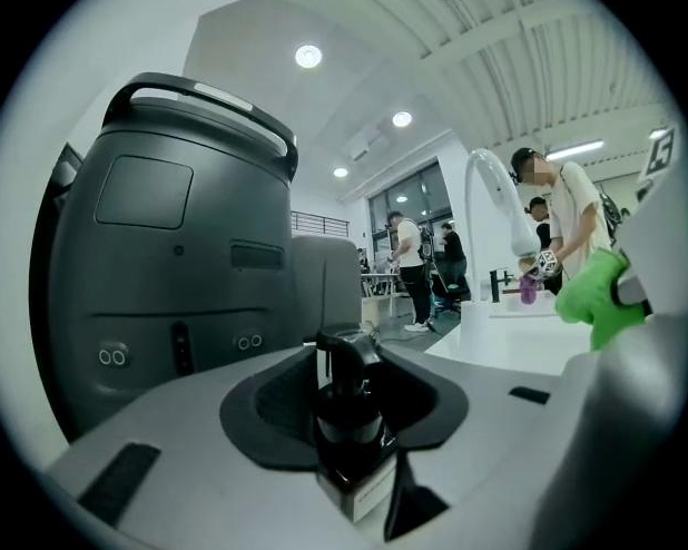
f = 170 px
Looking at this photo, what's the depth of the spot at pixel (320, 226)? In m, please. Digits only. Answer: 5.991
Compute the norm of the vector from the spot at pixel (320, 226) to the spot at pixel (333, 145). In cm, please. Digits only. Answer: 280.7
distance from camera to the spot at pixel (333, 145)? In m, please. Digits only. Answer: 4.180
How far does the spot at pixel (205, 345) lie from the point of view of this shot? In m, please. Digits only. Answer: 0.215
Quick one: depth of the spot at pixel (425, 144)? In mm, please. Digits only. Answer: 3708
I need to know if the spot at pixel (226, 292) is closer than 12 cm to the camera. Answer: No.
